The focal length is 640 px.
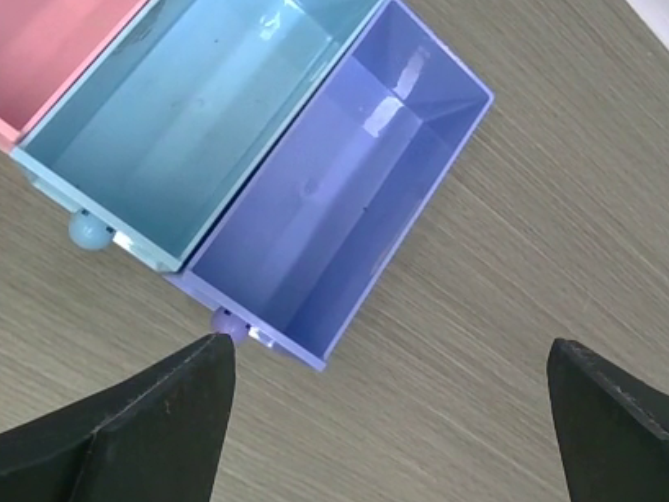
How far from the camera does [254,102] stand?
0.355 meters

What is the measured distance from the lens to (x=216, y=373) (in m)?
0.139

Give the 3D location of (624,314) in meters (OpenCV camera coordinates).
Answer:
(0.208, 0.046, 0.441)

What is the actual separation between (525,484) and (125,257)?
0.935 feet

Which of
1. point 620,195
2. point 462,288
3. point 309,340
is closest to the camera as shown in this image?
point 309,340

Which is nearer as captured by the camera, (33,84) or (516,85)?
(33,84)

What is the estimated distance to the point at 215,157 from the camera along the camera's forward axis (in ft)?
1.137

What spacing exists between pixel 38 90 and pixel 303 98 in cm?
13.0

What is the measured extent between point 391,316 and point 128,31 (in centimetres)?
20.6

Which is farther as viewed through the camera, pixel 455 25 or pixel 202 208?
pixel 455 25

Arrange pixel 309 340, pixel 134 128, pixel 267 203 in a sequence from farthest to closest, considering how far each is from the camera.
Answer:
pixel 267 203 > pixel 134 128 > pixel 309 340

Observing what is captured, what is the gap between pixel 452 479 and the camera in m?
0.389

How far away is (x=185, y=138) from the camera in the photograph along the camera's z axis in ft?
1.123

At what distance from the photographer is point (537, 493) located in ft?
1.343

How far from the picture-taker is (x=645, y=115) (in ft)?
1.496

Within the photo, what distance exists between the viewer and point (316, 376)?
1.194 feet

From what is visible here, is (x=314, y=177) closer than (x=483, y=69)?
Yes

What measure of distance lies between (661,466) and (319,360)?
0.695 feet

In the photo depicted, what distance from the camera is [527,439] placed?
0.409 m

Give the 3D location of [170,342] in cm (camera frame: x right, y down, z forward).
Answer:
(-8.4, 4.8, 33.9)

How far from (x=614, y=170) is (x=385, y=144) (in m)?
0.182

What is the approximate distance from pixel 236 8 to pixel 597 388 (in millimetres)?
306

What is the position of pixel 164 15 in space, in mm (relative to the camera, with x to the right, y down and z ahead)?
(-77, -107, 305)
